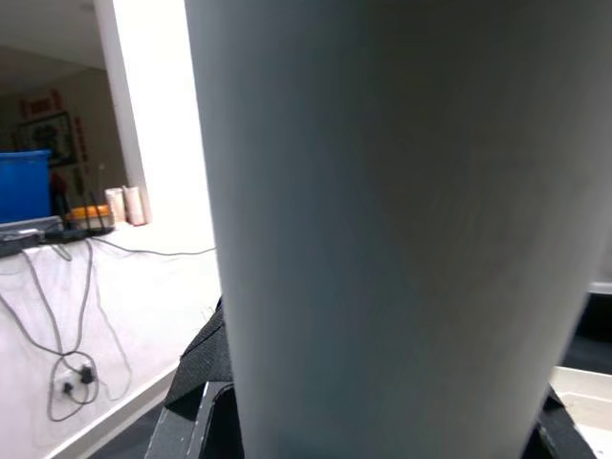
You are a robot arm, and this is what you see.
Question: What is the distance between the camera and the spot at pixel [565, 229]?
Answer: The spot at pixel [565, 229] sits about 4.9 cm away.

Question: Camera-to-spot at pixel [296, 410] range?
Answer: About 6.0 cm.

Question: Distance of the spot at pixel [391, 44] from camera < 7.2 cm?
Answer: yes

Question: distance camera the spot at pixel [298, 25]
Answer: The depth is 4.3 cm.

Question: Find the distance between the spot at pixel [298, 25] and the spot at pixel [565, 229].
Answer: They're about 4.1 cm apart.

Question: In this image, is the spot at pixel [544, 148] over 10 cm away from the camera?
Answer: no

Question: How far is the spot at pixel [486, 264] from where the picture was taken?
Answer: Looks like 4.7 cm.

